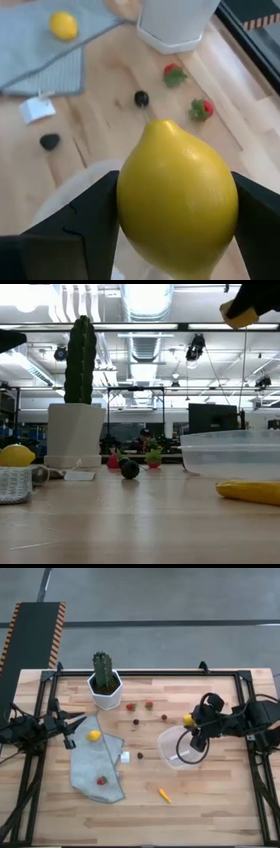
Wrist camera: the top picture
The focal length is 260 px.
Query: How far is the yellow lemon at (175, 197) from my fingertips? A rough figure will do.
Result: approximately 30 mm
